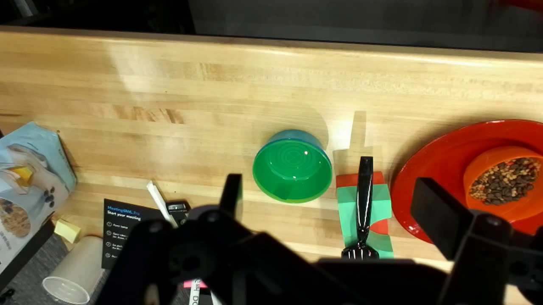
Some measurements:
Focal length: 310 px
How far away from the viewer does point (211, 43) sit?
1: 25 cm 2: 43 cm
2: 43 cm
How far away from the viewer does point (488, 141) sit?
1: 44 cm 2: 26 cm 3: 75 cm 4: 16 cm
1: 44 cm
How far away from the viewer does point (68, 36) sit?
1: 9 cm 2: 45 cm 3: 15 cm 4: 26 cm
2: 45 cm
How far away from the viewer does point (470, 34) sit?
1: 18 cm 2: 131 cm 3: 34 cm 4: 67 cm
2: 131 cm
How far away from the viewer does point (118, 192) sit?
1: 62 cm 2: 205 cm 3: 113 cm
1: 62 cm
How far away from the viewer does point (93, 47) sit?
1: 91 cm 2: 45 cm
2: 45 cm
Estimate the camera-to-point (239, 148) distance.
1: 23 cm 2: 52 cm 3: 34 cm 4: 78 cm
2: 52 cm
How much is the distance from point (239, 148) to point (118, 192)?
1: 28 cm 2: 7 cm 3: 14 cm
1: 28 cm
